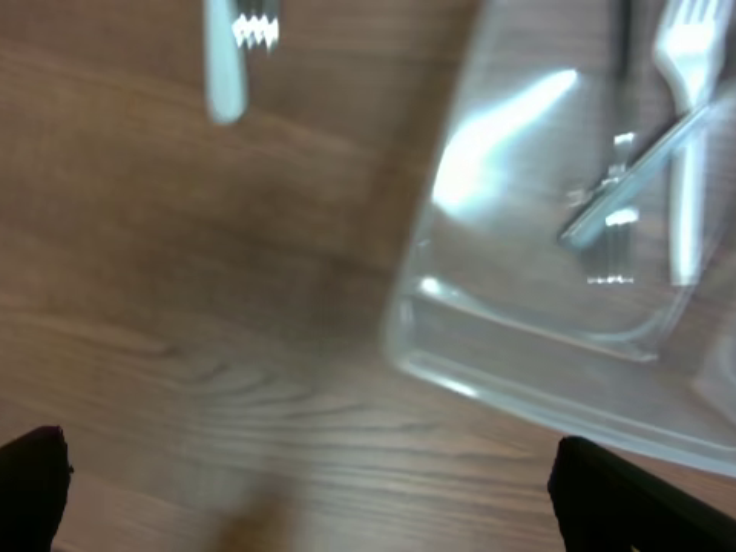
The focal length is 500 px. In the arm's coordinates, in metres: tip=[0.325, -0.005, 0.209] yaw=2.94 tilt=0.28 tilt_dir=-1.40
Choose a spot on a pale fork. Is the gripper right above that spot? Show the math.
Pale fork: pixel (229, 49)
Spot straight below the gripper: (348, 264)
Gap right in the picture ≈ -0.071 m
Gap up in the picture ≈ 0.123 m
Picture right, in the arm's axes = (cos(yaw), sin(yaw)) = (cos(2.94), sin(2.94)) = (-0.980, 0.200)
Picture up, in the arm's axes = (-sin(yaw), cos(yaw)) = (-0.200, -0.980)
Move = gap right × picture right + gap up × picture up = -0.071 × (-0.980, 0.200) + 0.123 × (-0.200, -0.980) = (0.045, -0.135) m
Goal = tip + move = (0.325, -0.005) + (0.045, -0.135) = (0.370, -0.140) m
Length of the move = √(0.045² + (-0.135)²) = 0.142 m
Lined up (within 0.02 m)? 0.142 ≥ 0.02, so no
